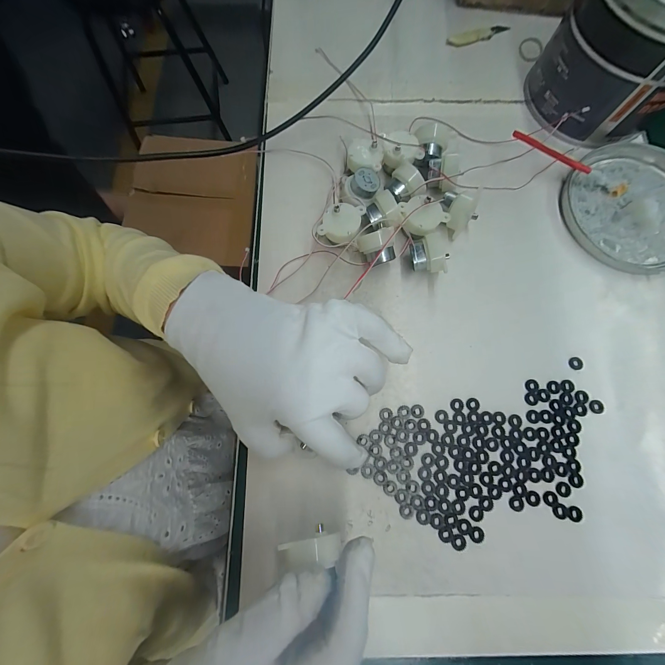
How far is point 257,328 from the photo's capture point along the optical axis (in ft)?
0.583

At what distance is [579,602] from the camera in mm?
207

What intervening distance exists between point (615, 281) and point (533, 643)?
11.37 inches

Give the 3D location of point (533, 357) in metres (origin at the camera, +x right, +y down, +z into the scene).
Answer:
(0.169, 0.021, 0.247)

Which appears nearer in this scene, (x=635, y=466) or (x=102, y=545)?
(x=102, y=545)

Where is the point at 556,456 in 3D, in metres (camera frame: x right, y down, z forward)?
(0.174, 0.096, 0.229)

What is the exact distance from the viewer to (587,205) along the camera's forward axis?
28.0cm

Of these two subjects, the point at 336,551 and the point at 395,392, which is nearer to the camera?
the point at 336,551

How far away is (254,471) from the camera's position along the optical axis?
226 millimetres

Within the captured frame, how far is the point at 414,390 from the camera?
0.790 feet

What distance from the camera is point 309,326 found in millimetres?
180

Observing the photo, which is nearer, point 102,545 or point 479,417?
point 102,545

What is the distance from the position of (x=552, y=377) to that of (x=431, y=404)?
0.104m

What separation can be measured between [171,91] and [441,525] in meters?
1.595

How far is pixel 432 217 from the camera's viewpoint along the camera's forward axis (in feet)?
0.820

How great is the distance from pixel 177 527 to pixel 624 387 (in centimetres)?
38.0

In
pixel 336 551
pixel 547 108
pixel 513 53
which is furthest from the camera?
pixel 513 53

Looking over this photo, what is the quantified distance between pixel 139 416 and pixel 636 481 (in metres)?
0.378

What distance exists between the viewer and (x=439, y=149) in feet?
0.887

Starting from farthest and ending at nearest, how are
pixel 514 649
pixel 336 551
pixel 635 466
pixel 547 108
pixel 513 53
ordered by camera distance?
pixel 513 53, pixel 547 108, pixel 635 466, pixel 514 649, pixel 336 551

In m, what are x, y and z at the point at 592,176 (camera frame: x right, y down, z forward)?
(0.250, -0.150, 0.282)

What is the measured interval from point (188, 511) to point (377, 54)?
1.627 feet

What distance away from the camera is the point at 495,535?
215 mm
